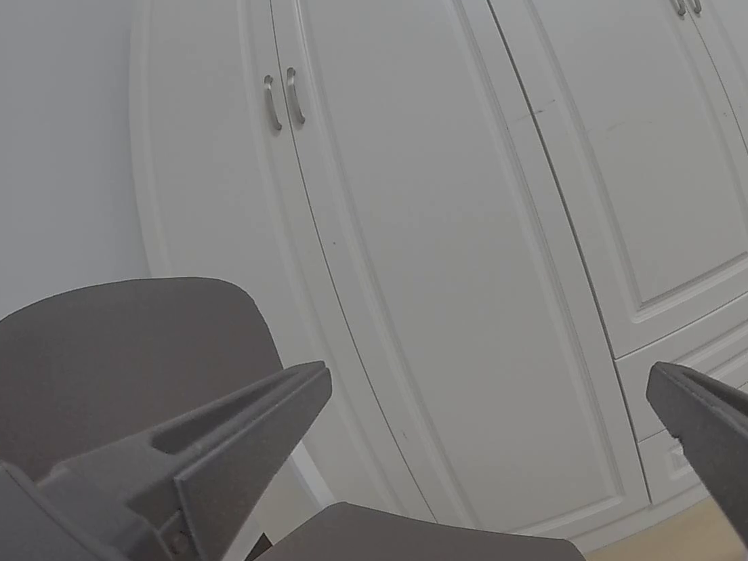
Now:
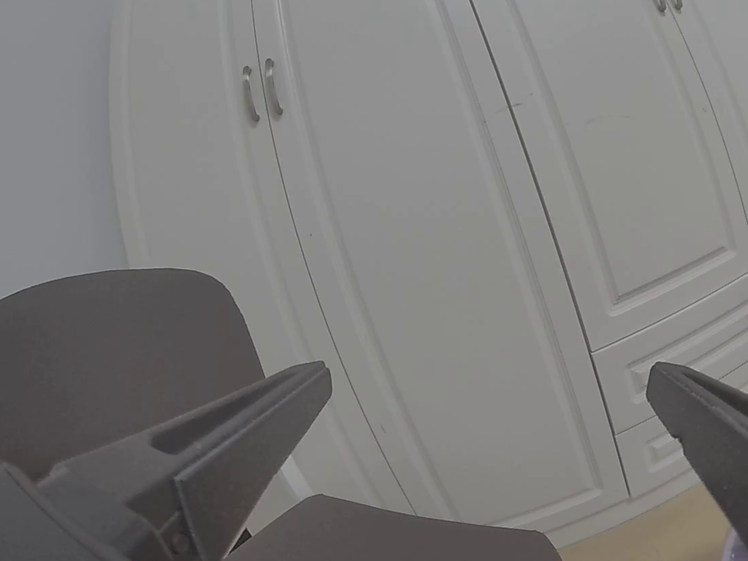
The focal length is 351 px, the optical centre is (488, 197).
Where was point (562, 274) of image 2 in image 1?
[585, 281]
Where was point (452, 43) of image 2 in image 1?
[473, 50]
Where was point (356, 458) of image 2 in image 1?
[377, 464]
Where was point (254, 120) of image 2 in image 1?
[276, 129]
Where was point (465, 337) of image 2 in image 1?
[489, 344]
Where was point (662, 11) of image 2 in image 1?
[682, 15]
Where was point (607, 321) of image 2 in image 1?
[630, 328]
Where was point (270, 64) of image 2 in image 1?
[292, 72]
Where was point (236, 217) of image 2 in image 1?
[258, 225]
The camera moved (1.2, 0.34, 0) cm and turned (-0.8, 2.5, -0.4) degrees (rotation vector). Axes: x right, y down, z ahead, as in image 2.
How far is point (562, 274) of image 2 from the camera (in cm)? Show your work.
In image 1: (585, 281)
Lens distortion: small
Corrected for the turn = (585, 281) rotated by (0.8, -2.5, 0.4) degrees = (568, 276)
Shift in x = 568 - 562 = 6 px, too small to triangulate
Estimated depth ≈ 56.4 cm
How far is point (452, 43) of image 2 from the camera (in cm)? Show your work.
In image 1: (473, 50)
Lens distortion: too large to triangulate
Estimated depth ≈ 57.2 cm
